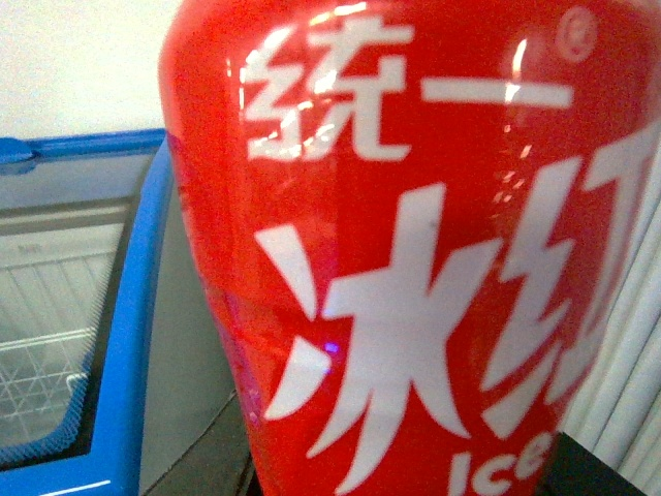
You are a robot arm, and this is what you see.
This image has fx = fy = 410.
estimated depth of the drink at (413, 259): 0.060 m
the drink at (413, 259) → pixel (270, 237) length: 0.022 m
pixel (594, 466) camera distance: 0.063 m
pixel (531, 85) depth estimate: 0.059 m
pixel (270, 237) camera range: 0.064 m
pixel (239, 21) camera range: 0.063 m
